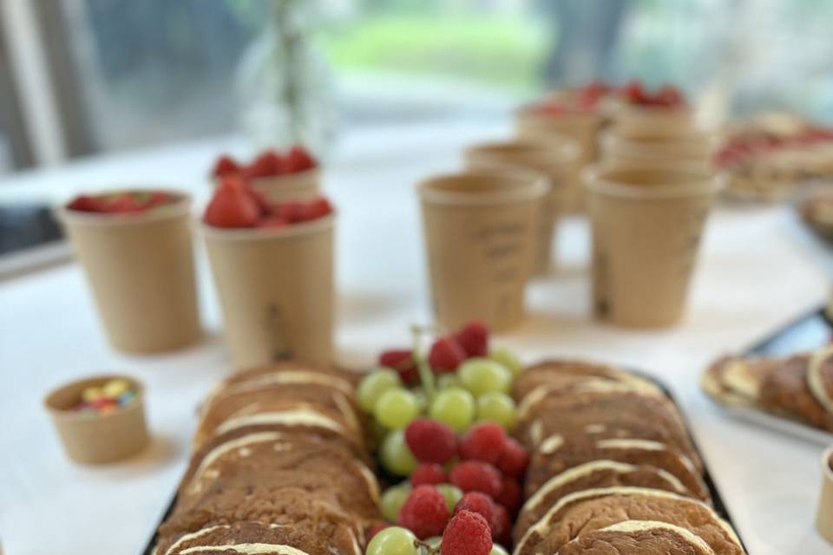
Of the brown paper cup at (139, 275) and the small paper cup of sprinkles at (99, 418), the one farther from the camera is the brown paper cup.
Looking through the camera, the strawberry at (232, 205) is about 0.694m away.
The overall length of the paper cup filled with raspberries at (272, 273) works out to 0.118m.
The real-world width of the paper cup filled with raspberries at (272, 273) is close to 0.076m.
The estimated length of the kraft paper cup at (646, 240) is 0.108m.
A grasp on the strawberry at (232, 205) requires a jaw opening of about 0.033m.
The real width of the kraft paper cup at (646, 240) is roughly 0.072m.
The physical width of the raspberry at (424, 512) comes out to 0.024m.
